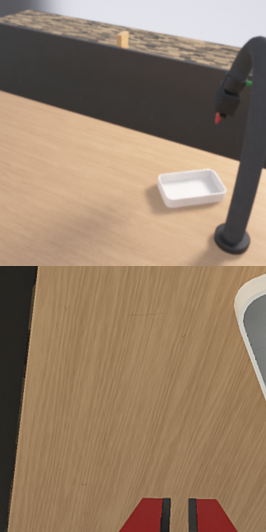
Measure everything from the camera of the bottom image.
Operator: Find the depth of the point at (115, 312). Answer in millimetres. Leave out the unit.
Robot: 297
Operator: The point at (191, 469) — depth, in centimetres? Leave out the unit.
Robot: 35.9
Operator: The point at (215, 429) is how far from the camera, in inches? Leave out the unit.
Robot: 13.2
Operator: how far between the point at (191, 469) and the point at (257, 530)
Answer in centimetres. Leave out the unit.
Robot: 9.5
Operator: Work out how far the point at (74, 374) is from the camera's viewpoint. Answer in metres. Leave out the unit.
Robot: 0.326
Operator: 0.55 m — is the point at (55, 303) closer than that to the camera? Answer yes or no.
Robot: yes
